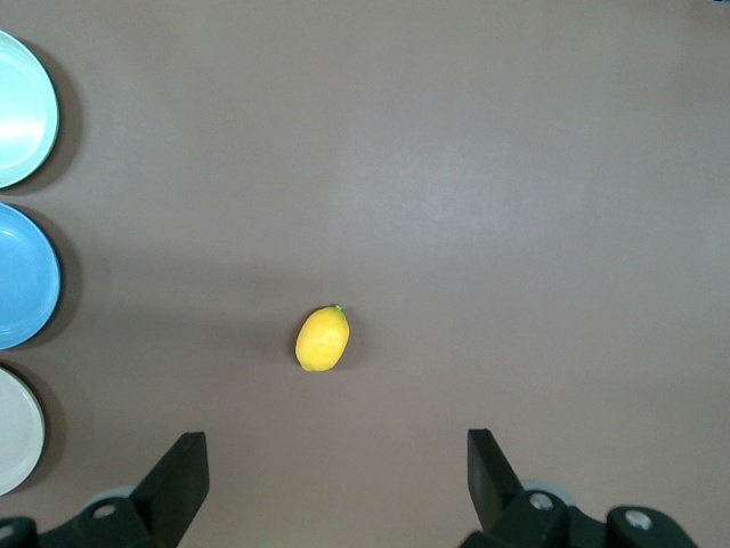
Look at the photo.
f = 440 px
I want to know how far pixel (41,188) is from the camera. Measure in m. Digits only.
0.577
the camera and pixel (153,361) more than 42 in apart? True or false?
False.
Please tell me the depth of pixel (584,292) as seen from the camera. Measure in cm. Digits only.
61.2
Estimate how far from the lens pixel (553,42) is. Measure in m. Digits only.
0.572
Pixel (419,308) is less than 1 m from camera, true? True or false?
True.
